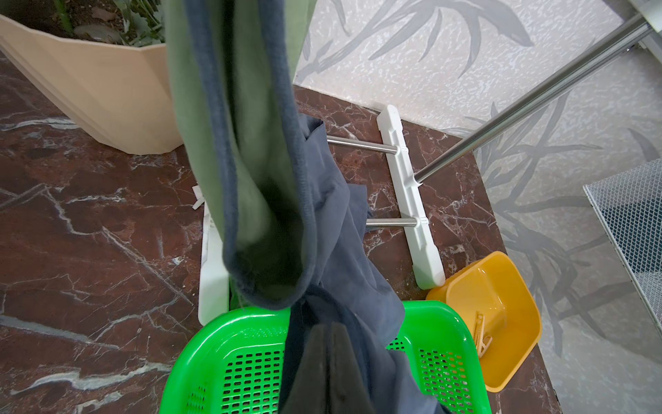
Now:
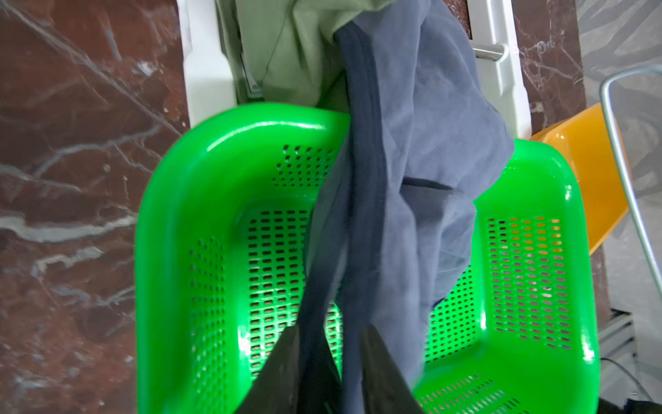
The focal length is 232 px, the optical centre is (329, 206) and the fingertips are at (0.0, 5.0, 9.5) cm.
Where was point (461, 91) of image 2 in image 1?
[359, 286]
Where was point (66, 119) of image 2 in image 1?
[123, 299]
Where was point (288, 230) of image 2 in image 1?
[255, 370]
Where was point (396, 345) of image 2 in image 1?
out of view
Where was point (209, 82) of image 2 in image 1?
[213, 281]
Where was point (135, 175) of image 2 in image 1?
[155, 333]
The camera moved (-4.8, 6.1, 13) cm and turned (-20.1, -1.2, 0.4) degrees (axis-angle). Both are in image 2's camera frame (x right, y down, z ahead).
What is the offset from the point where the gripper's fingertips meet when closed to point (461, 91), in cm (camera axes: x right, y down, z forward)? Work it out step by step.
In image 1: (359, 286)
Lens distortion: small, but non-square pixels can throw off triangulation
Depth: about 15.3 cm
Right of the camera: about 8.7 cm
Down from the camera: about -7.1 cm
From the fingertips = (right, down, depth) - fingertips = (8.7, -7.1, 15.3) - (0.0, 5.0, 9.5) = (8.7, -12.1, 5.8) cm
Between the fingers? no
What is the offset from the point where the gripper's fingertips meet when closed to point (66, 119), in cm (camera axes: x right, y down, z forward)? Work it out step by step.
In image 1: (123, 299)
Lens distortion: small, but non-square pixels can throw off triangulation
Depth: about 16.3 cm
Right of the camera: about -18.5 cm
Down from the camera: about -5.7 cm
From the fingertips = (right, down, depth) - fingertips = (-18.5, -5.7, 16.3) - (0.0, 5.0, 9.5) = (-18.5, -10.7, 6.8) cm
Between the fingers? no
